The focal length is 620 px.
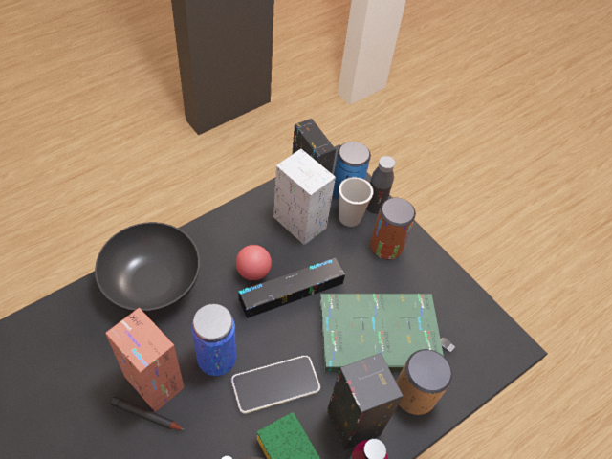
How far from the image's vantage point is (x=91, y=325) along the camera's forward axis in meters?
1.101

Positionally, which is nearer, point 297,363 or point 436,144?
point 297,363

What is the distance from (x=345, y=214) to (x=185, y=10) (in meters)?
1.145

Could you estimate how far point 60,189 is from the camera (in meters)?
2.299

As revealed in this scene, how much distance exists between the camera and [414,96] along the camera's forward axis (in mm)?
2728

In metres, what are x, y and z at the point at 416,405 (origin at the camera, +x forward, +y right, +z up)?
(1.019, 0.180, -0.288)

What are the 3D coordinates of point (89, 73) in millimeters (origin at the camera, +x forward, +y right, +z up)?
(2672, -951, 687)

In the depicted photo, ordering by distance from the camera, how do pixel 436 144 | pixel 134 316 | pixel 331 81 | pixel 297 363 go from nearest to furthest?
pixel 134 316 < pixel 297 363 < pixel 436 144 < pixel 331 81

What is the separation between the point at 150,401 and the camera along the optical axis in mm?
981

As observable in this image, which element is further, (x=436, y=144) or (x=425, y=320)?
(x=436, y=144)

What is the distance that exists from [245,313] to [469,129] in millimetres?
1796

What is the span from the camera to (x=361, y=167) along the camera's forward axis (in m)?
1.215

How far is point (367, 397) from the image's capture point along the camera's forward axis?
871mm

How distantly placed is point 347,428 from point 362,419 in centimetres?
7.1

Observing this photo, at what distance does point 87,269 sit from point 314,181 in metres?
1.279

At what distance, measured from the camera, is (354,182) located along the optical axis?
123.4cm

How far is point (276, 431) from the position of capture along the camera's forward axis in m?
0.984
